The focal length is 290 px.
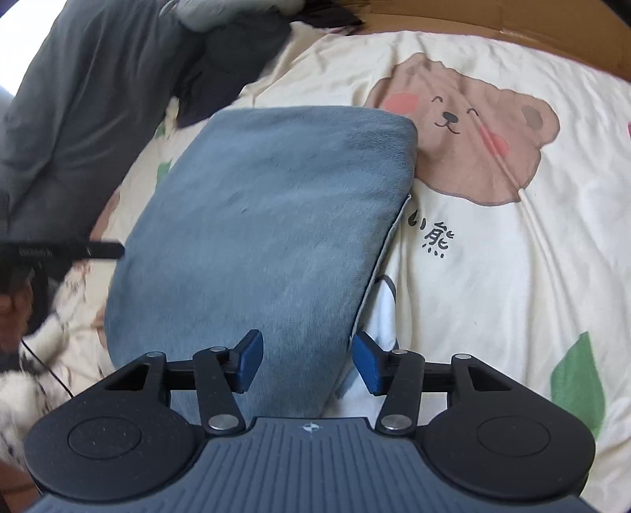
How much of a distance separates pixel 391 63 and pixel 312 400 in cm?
37.9

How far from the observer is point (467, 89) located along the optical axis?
0.778 ft

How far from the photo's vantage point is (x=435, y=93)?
0.248 meters

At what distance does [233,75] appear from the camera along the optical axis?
1.273ft

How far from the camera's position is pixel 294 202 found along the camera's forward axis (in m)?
0.220

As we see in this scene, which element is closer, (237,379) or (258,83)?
(237,379)

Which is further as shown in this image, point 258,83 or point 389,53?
point 258,83

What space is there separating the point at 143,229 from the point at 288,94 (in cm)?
26.2

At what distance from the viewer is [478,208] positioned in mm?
195

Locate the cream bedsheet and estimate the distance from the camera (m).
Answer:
(513, 276), 0.165 m

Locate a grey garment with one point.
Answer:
[79,98]

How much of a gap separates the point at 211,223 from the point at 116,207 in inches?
16.40

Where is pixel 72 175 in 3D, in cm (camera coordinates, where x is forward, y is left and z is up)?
(46.2, 52.5, 21.1)

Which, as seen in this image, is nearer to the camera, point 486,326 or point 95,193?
point 486,326

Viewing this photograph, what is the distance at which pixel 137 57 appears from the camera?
0.413 meters

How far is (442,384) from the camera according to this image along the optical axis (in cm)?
8.5

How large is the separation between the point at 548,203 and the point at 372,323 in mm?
165

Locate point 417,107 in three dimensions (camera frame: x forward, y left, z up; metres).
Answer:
(0.252, -0.105, 0.165)

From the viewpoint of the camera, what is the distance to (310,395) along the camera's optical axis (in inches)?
6.85
